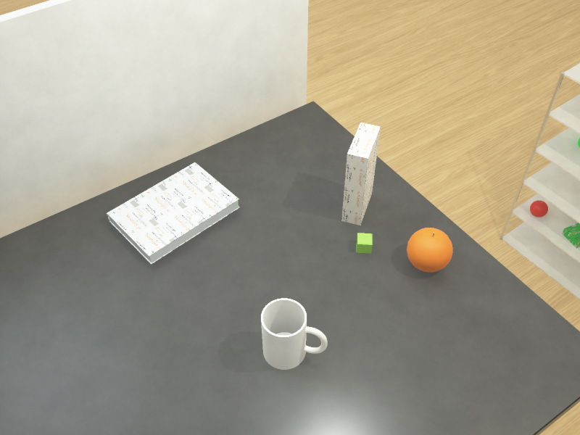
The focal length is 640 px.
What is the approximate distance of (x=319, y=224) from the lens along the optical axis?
4.204 ft

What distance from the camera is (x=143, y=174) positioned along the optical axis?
4.715 feet

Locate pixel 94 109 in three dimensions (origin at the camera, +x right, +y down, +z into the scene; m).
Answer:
(-0.383, -0.212, 1.255)

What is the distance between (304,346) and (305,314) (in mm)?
67

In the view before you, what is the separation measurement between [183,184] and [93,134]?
20.4 cm

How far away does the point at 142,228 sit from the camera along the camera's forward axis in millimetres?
1243

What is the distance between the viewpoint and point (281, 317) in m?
1.07

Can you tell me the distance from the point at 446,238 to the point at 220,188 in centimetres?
46.4

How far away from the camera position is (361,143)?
116.8 centimetres

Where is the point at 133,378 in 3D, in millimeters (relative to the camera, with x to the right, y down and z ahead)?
(-257, 266, 1055)

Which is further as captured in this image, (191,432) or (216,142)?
(216,142)

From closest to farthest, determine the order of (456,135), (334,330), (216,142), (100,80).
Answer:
(334,330) → (100,80) → (216,142) → (456,135)

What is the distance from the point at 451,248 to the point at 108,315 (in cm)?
62.8

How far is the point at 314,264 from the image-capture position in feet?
3.98

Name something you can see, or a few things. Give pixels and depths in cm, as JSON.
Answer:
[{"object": "block", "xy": [364, 243], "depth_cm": 121.1}, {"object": "book", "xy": [172, 212], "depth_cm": 127.1}, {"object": "box", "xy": [359, 172], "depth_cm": 117.5}, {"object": "mug", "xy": [285, 323], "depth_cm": 108.9}]

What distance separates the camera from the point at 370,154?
1.15 metres

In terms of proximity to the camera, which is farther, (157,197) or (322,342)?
(157,197)

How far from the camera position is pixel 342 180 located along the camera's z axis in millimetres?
1366
